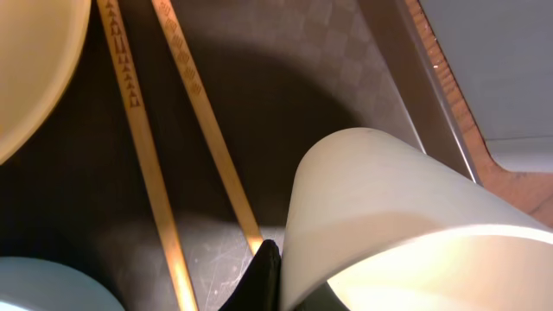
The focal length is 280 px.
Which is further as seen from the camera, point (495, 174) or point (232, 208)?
point (495, 174)

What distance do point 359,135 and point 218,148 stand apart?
66 mm

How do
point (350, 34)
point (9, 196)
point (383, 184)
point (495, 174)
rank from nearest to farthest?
point (383, 184) < point (9, 196) < point (350, 34) < point (495, 174)

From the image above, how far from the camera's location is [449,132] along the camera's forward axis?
168 mm

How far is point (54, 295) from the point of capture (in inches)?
3.88

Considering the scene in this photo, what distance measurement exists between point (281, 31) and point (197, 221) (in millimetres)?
101

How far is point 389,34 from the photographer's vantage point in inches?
6.07

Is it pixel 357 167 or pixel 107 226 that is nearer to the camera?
pixel 357 167

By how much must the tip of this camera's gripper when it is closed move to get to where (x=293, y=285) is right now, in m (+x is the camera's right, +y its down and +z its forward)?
(0.004, -0.004, -0.031)

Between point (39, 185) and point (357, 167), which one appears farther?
point (39, 185)

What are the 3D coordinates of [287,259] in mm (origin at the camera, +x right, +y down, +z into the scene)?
(2, 28, 76)

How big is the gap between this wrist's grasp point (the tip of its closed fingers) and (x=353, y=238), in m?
0.040

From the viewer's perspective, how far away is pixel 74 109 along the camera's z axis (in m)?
0.116

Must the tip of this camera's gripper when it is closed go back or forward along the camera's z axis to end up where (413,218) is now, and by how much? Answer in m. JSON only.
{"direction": "back", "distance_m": 0.036}

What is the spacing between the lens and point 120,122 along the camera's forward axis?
4.74 inches

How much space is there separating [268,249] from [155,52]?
97mm

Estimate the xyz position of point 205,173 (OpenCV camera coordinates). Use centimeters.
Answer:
(-3.4, 0.8, 13.1)

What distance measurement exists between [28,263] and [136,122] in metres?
0.068

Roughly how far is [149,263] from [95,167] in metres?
0.049

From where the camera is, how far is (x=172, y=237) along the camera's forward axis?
12.6cm

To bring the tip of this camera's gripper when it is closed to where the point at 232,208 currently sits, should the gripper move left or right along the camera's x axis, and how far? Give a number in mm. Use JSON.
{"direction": "left", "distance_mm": 21}

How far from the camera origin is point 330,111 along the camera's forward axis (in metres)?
0.148

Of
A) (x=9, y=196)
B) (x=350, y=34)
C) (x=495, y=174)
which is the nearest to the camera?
(x=9, y=196)

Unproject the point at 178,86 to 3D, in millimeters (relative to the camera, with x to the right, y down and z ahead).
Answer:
(-45, -31, 125)

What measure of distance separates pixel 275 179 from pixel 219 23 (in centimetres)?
7.8

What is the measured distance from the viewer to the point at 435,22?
0.528ft

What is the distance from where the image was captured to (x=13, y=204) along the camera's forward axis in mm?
112
